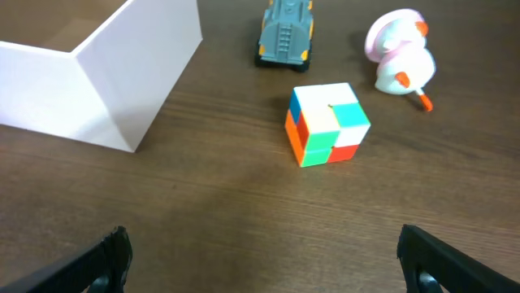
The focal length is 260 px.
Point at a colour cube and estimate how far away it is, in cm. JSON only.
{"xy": [327, 123], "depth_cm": 20.2}
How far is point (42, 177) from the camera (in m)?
0.22
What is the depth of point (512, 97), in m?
0.30
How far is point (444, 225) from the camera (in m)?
0.21
